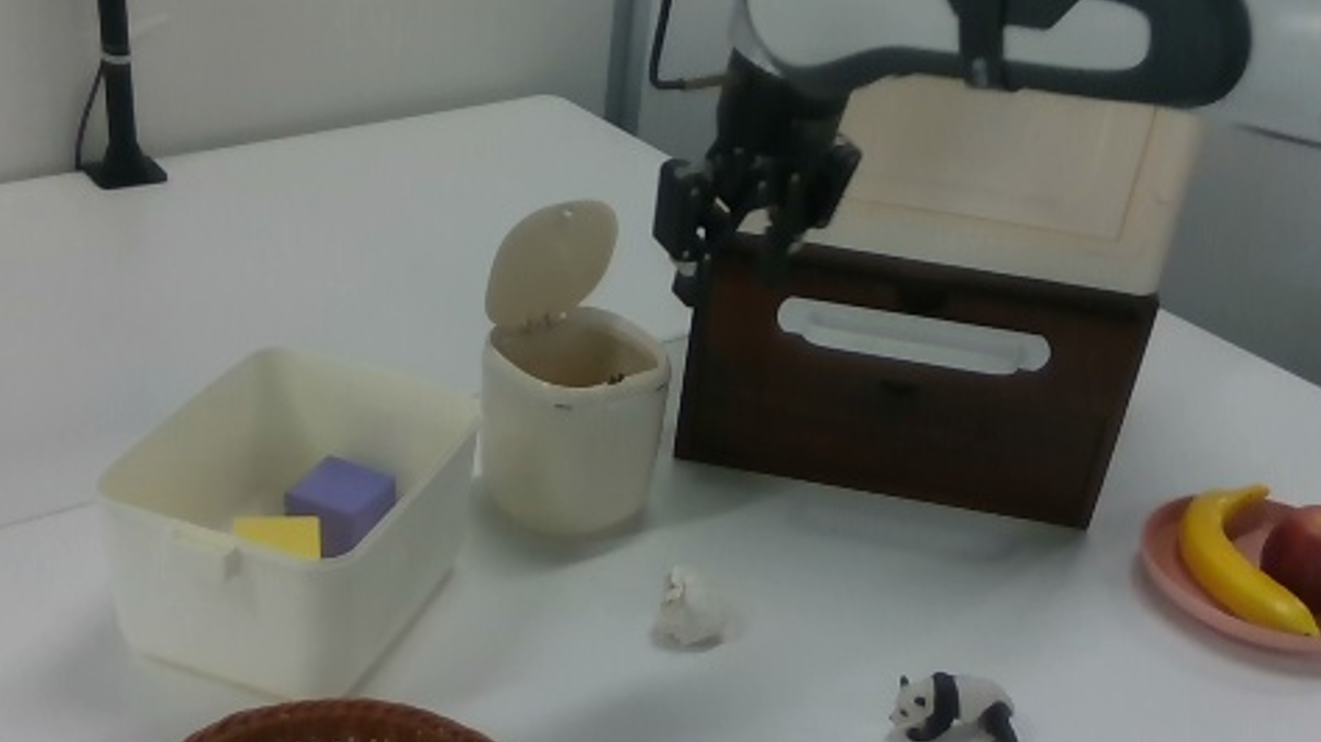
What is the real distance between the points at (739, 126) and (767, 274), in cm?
14.4
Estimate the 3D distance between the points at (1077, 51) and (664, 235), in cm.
36.3
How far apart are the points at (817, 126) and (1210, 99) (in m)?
0.316
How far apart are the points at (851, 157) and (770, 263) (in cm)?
8.9
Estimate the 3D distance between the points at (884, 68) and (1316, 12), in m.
0.195
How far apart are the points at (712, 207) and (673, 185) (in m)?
0.044
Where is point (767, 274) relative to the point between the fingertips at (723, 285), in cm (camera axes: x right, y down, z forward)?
3.0, -0.8, 0.9
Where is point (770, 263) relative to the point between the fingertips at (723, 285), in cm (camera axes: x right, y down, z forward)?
3.1, -1.5, 0.3
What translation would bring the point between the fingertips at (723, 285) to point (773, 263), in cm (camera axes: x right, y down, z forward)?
3.3, -1.5, 0.1
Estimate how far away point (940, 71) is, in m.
0.771
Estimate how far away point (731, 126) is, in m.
0.999
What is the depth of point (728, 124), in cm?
100.0
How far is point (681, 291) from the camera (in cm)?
107.7
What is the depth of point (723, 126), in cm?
100.6
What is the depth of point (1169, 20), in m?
0.689
